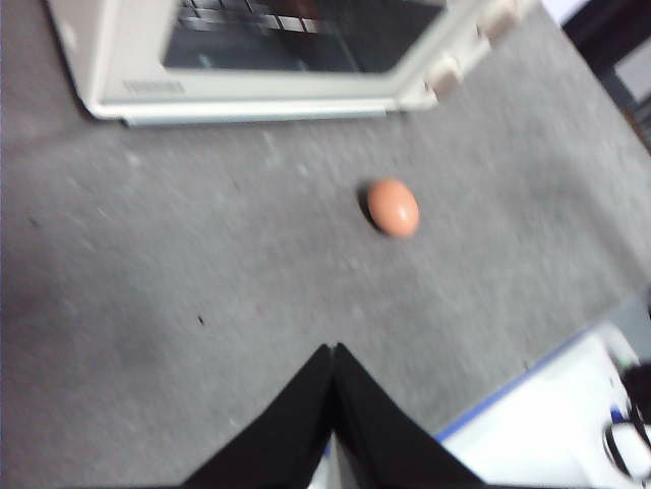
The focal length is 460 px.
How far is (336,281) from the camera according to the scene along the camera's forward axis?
1.295ft

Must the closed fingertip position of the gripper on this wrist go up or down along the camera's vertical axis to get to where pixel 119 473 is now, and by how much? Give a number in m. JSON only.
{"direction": "down", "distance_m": 0.100}

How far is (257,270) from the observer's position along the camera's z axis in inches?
14.29

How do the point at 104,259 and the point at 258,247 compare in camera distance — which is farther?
the point at 258,247

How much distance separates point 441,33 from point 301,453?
417 mm

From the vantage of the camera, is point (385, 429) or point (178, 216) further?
point (178, 216)

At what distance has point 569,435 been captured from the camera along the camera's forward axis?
0.445m

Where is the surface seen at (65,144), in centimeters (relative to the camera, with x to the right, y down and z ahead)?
(-19.2, -7.2, 33.3)

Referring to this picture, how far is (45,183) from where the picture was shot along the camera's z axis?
0.314 metres

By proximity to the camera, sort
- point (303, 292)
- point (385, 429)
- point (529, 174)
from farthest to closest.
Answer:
point (529, 174) → point (303, 292) → point (385, 429)

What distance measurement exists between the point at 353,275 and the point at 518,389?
0.195m

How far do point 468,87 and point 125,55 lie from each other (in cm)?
49.9

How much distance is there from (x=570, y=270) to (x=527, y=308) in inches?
4.56

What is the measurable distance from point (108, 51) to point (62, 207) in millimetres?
108

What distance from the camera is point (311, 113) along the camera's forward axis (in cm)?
44.7

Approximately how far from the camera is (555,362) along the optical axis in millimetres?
484

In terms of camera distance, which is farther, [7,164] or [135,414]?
[7,164]

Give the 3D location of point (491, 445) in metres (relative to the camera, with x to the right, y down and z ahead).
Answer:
(0.136, 0.171, 0.397)

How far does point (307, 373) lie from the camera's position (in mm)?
102

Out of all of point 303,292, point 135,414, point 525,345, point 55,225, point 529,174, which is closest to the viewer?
point 135,414

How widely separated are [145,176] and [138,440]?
0.613ft

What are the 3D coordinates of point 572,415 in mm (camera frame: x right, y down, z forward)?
(237, 168, 460)

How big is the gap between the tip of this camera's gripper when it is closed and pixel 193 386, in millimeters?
211

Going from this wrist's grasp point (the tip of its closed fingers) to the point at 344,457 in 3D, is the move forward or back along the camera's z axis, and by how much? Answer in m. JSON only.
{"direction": "back", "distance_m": 0.023}

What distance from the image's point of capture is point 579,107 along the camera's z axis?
81.3 cm

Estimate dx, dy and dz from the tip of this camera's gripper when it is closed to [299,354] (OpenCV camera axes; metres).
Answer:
(-0.026, 0.053, 0.225)

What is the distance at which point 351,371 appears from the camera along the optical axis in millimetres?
102
